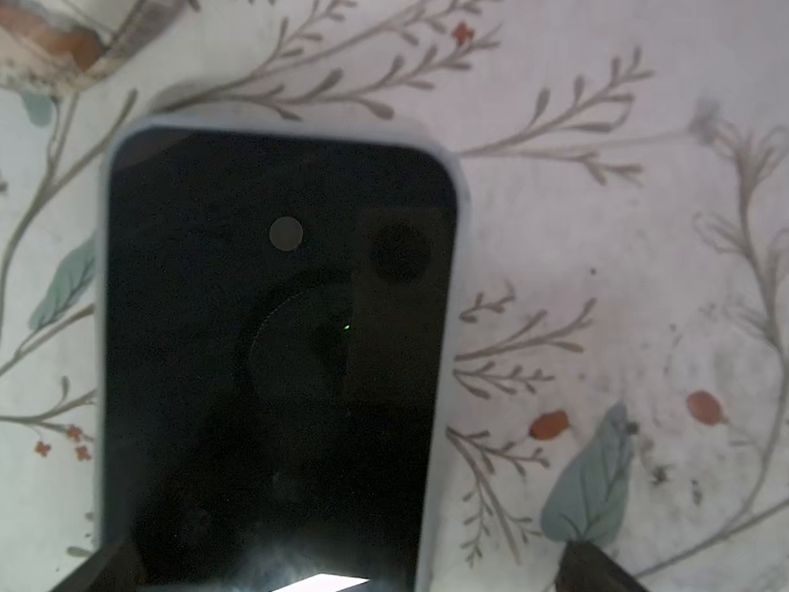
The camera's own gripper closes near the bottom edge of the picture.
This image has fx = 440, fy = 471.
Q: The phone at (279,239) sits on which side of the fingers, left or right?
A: Left.
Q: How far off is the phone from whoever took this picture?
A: 0.091 m.
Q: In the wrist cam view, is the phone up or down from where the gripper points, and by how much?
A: 0.061 m up.
